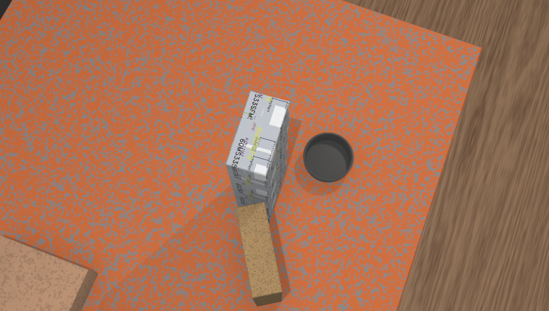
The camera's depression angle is 73°.
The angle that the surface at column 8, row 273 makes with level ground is 0°.
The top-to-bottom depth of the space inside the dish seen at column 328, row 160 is 0.7 inches.
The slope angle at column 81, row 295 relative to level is 90°.
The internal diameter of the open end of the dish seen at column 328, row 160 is 2.3 inches.
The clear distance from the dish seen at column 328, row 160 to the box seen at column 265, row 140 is 0.8 inches.
